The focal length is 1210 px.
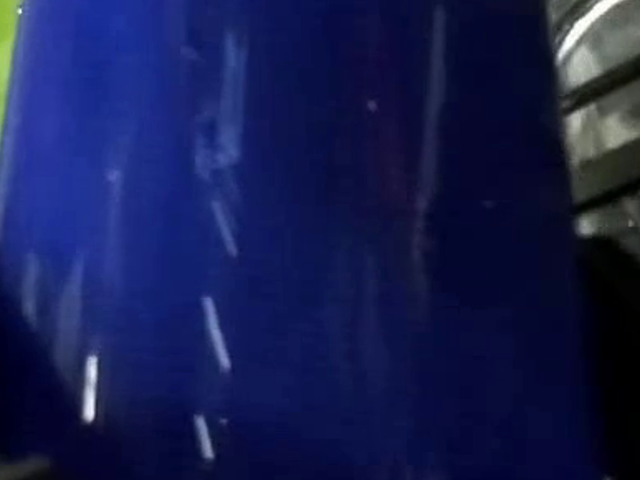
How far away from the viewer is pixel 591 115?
0.794 feet

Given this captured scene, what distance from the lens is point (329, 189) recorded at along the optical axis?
0.127 metres

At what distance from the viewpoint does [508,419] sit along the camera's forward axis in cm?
12.8

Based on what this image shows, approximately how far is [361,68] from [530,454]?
0.137 feet

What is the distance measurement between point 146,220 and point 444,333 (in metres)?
0.031

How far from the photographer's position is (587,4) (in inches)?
9.62

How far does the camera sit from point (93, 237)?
12.7 centimetres

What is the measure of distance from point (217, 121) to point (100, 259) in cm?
1.9

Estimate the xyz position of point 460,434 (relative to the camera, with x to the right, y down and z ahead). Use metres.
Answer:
(0.013, 0.019, 0.125)

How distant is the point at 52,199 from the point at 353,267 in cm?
3.4

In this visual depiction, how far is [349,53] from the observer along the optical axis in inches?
5.15

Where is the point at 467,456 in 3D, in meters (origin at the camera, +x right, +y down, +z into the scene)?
(0.013, 0.021, 0.125)

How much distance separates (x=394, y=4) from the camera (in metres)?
0.134

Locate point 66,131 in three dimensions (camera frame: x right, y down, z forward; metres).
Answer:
(-0.028, -0.012, 0.134)

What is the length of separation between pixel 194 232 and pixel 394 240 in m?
0.020

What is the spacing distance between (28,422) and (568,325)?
5.7 centimetres

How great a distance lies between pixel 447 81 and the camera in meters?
0.135

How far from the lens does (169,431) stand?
0.120 metres
